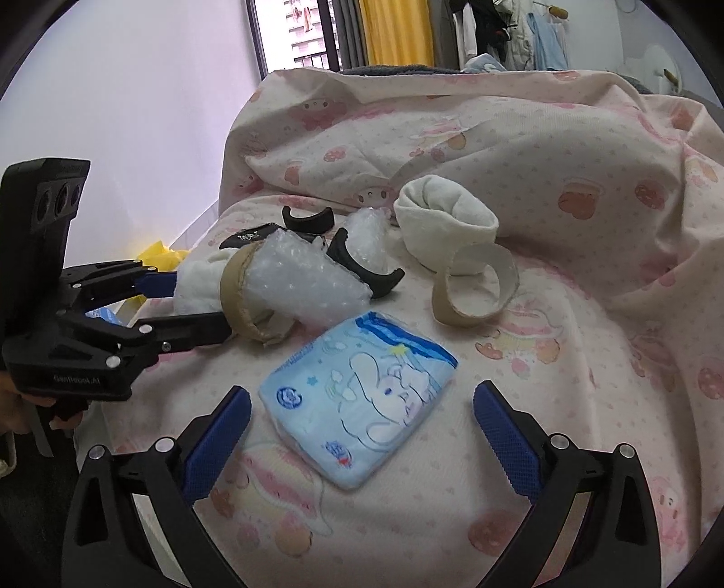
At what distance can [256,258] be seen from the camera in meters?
0.128

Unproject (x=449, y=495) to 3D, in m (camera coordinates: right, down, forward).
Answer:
(0.035, 0.074, 0.087)

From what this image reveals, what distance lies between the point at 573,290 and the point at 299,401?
7.60 inches

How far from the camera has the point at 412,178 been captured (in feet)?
0.661

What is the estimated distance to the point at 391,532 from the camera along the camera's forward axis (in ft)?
0.256

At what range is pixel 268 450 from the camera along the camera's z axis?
0.340 feet

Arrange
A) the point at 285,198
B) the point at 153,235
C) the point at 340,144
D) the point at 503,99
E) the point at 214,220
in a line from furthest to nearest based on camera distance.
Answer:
the point at 214,220, the point at 153,235, the point at 285,198, the point at 340,144, the point at 503,99

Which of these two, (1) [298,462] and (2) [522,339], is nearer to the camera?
(1) [298,462]

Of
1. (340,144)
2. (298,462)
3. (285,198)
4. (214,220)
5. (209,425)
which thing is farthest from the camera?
(214,220)

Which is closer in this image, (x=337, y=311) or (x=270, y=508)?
(x=270, y=508)

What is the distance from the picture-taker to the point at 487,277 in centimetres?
18.2

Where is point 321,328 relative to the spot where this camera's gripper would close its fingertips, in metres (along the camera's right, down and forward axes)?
(-0.021, -0.025, 0.011)

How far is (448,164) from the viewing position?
0.179m

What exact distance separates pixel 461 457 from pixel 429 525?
3.2 centimetres

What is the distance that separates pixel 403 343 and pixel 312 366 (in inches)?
1.63

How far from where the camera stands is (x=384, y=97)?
237 millimetres

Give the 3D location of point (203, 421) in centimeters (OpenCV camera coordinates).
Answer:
(-5.5, 4.1, 8.0)

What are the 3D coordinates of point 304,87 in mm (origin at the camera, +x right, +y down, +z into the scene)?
(-75, -289, 280)

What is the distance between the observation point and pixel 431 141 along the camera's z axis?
0.186 m

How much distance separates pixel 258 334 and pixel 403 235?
0.121 m

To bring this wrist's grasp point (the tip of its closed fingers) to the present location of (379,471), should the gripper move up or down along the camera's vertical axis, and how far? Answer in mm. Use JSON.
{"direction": "down", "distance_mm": 29}

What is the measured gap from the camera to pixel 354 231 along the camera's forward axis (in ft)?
0.621

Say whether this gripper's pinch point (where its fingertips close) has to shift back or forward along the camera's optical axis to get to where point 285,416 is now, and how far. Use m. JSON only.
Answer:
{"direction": "back", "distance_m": 0.028}

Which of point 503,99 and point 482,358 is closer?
point 482,358

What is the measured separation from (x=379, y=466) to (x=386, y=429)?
0.019m

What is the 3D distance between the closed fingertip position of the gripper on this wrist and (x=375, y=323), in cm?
2.9

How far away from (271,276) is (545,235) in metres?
0.188
